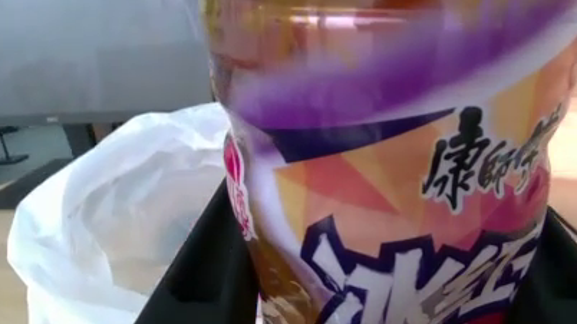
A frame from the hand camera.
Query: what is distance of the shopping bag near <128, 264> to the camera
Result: approximately 17.6 in
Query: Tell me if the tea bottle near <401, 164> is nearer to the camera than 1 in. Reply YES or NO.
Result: NO
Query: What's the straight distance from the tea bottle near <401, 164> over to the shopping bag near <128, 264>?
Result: approximately 16.8 in
